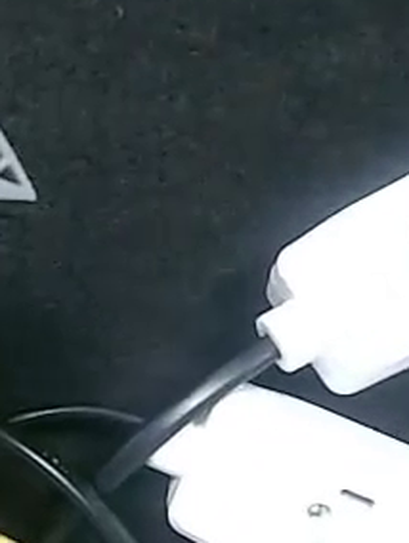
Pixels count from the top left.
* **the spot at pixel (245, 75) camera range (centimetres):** 17.3
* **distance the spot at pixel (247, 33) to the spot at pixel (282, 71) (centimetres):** 1.0
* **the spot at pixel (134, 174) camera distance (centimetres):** 16.7
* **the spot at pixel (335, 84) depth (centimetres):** 17.8
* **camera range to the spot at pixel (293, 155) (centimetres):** 17.5
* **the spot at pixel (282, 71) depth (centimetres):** 17.5
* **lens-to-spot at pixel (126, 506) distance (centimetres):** 16.7
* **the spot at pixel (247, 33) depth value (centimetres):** 17.3
